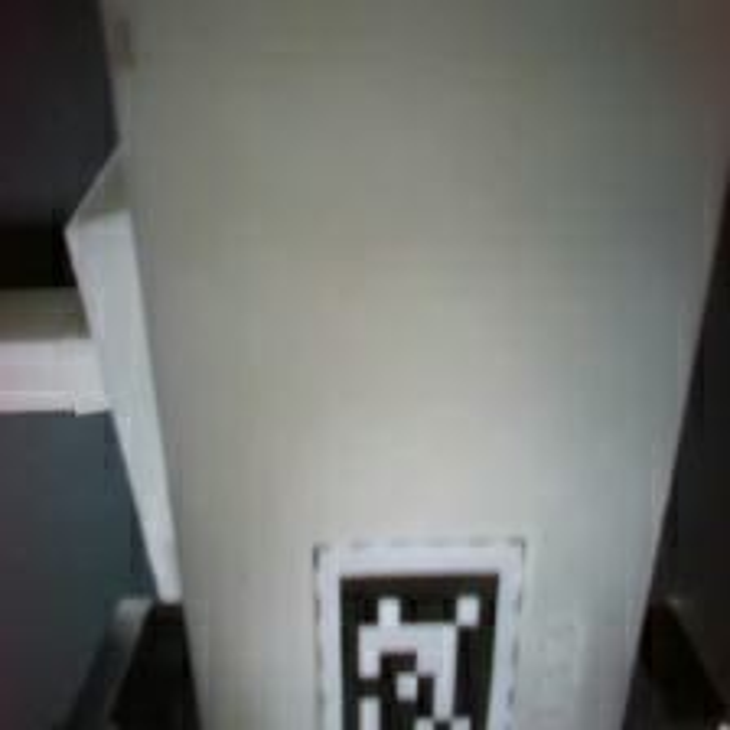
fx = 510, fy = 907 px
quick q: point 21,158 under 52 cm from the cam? yep
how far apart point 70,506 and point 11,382 around 7.2 cm
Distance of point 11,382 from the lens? around 22.4 cm
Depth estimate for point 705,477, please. around 29.1 cm
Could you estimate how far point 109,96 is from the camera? around 22.3 cm
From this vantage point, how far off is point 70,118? around 22.4 cm
